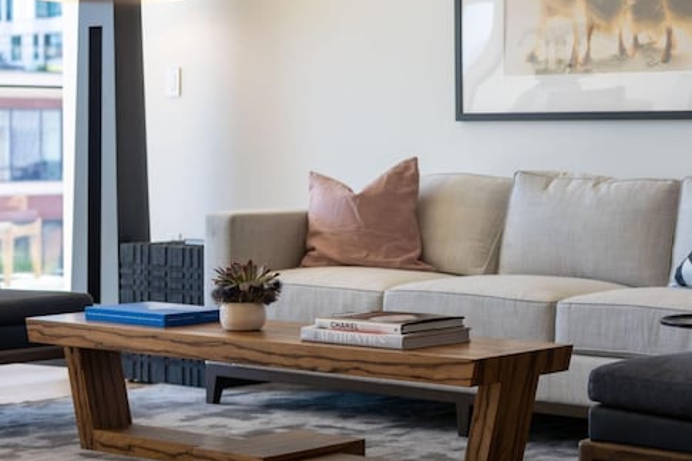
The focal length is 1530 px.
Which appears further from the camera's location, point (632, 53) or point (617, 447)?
point (632, 53)

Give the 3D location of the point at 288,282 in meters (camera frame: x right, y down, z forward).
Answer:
(-0.19, 0.17, 4.98)

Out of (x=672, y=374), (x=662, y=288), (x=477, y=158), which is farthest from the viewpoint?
(x=477, y=158)

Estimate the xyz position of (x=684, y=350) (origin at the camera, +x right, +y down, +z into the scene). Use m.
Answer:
(0.90, 0.32, 4.04)

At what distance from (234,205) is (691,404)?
362 centimetres

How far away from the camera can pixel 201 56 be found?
6.35 metres

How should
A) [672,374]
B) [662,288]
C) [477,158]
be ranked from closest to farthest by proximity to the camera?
[672,374]
[662,288]
[477,158]

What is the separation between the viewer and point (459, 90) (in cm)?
554

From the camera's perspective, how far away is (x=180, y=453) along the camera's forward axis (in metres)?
4.04

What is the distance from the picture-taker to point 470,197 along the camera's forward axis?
5.24 metres

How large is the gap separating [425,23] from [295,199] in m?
0.89

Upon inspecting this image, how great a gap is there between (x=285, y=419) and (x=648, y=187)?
53.7 inches

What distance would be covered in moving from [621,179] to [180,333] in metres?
1.73

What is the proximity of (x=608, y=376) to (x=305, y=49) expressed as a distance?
10.7 feet

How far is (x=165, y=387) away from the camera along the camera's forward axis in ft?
18.2

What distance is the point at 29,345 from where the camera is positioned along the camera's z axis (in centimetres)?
465

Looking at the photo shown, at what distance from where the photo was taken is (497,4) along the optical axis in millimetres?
5439

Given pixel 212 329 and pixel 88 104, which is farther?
pixel 88 104

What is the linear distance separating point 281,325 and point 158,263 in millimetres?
1691

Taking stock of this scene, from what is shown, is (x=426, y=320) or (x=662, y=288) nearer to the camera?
(x=426, y=320)

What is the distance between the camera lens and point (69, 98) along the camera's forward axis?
718 centimetres

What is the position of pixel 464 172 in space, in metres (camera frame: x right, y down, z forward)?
(0.43, -0.21, 5.54)

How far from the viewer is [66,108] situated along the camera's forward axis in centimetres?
720
